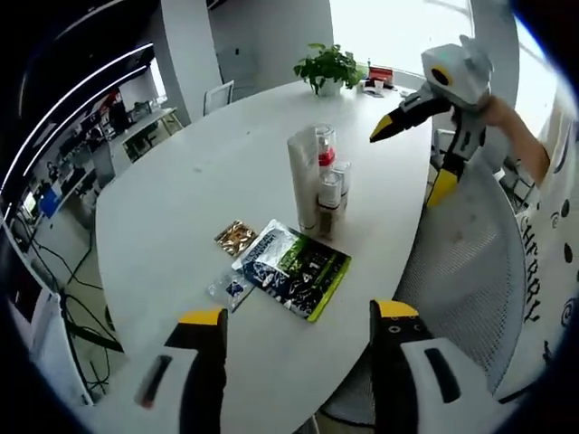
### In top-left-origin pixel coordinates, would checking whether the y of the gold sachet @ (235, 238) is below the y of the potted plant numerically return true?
no

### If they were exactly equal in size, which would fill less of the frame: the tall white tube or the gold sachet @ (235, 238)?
the gold sachet

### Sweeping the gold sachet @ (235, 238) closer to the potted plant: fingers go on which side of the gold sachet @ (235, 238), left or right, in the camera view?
left

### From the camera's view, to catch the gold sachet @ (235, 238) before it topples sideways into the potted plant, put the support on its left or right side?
right

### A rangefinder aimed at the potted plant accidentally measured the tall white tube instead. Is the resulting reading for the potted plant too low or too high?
too low

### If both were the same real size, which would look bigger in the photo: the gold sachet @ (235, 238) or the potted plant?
the gold sachet

